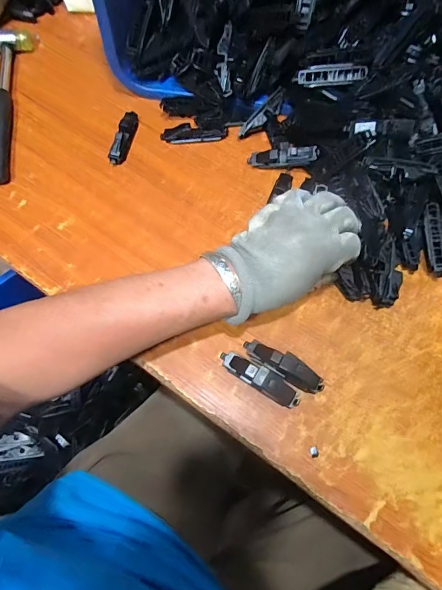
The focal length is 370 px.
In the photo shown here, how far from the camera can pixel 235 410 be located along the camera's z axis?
0.35 m

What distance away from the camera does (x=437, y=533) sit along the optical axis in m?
0.32

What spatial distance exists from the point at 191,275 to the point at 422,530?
0.960 feet

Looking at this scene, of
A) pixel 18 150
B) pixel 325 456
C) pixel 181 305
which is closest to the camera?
pixel 181 305

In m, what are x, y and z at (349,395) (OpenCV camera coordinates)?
(0.123, 0.096, 0.358)

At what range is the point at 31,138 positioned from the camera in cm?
46.4

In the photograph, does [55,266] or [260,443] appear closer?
[260,443]

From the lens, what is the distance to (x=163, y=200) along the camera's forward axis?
437 millimetres

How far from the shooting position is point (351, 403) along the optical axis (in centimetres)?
35.5

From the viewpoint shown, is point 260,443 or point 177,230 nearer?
point 260,443

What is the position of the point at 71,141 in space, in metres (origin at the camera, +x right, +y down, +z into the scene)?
(-0.186, -0.191, 0.466)

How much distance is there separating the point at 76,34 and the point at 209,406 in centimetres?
54.8

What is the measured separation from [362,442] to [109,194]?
374mm

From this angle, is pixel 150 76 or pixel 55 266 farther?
pixel 150 76

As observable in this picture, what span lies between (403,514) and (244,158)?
40.5 centimetres

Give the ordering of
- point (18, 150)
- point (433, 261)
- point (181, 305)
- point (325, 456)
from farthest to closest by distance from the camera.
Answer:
1. point (18, 150)
2. point (433, 261)
3. point (325, 456)
4. point (181, 305)

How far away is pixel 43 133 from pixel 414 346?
0.50m

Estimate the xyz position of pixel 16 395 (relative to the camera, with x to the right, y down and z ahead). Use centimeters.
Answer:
(-14.7, 7.2, 26.9)

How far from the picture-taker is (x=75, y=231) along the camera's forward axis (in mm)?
417

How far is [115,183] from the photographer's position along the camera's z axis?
1.452 feet

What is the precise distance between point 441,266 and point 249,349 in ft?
0.73

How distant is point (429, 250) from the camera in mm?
399

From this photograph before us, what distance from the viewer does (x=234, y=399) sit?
356mm
